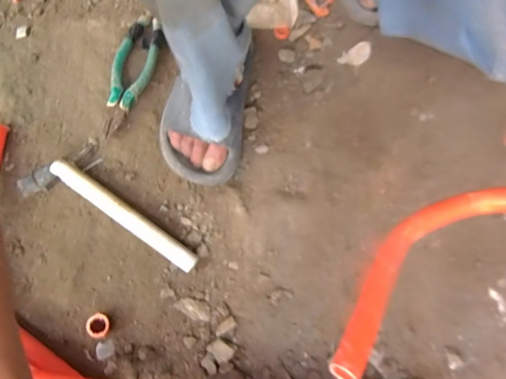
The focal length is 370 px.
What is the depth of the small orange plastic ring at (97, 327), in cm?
45.7
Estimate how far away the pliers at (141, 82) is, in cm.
56.1
